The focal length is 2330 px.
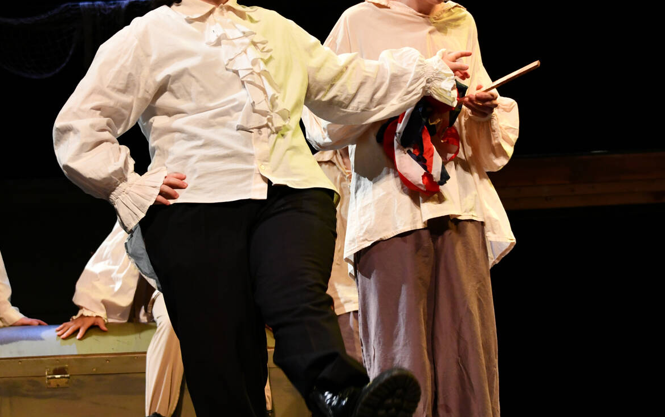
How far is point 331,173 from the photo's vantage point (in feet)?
27.0

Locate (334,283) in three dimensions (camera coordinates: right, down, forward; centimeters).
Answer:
(1, 26, 816)

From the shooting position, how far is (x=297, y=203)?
5.07 m

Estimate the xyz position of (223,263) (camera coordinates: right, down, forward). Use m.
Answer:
(-0.23, 0.12, 4.95)

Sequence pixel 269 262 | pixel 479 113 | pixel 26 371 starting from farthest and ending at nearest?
1. pixel 26 371
2. pixel 479 113
3. pixel 269 262

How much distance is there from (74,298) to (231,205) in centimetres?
303

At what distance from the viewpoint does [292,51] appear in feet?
17.7

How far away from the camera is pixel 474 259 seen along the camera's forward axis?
224 inches

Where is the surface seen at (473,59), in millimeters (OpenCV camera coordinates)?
(372, -392, 6139)

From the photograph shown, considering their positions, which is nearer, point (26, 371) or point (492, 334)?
point (492, 334)

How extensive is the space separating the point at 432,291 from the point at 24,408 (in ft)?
7.86

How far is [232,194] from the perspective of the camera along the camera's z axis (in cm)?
499

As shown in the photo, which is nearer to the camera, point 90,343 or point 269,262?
point 269,262

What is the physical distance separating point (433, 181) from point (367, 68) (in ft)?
1.03

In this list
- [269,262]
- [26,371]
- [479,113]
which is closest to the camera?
[269,262]

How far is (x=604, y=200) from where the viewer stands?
11.9 m

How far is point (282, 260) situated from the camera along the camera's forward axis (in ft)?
16.1

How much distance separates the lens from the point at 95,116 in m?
5.12

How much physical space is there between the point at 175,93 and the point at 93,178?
0.30 m

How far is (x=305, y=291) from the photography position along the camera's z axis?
482cm

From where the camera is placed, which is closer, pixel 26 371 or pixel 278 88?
pixel 278 88

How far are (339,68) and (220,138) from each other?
474 millimetres

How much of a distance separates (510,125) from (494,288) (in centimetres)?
659
